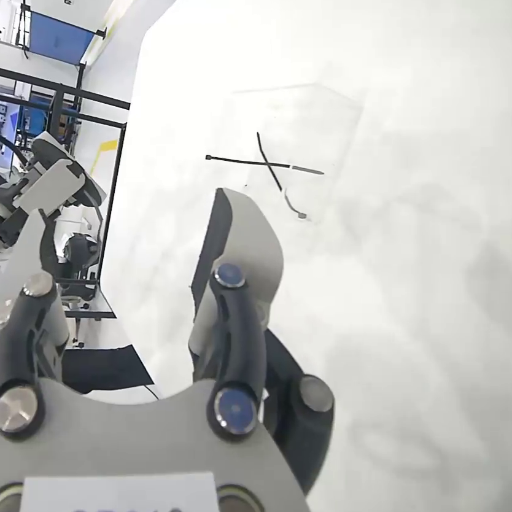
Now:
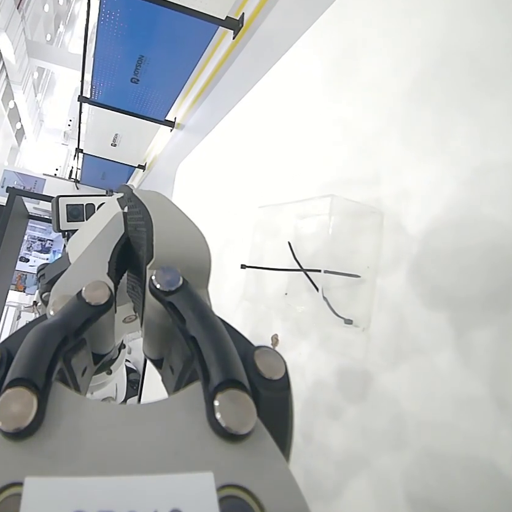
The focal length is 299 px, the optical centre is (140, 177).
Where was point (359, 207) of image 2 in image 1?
[338, 102]
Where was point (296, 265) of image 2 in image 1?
[261, 158]
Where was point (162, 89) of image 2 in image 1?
out of view
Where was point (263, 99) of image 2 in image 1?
out of view
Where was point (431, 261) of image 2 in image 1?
[400, 165]
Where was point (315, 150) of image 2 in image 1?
[303, 31]
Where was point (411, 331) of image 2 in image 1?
[362, 228]
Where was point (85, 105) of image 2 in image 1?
out of view
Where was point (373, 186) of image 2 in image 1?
[360, 80]
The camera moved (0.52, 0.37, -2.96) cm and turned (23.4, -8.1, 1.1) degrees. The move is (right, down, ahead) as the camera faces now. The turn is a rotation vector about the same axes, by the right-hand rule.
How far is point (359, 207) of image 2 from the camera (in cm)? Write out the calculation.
Same point in image 1: (338, 102)
Lens distortion: too large to triangulate
Estimated depth: about 23.3 cm
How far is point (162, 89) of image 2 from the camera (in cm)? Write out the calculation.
Same point in image 1: out of view, so can't triangulate
Estimated depth: about 171.6 cm
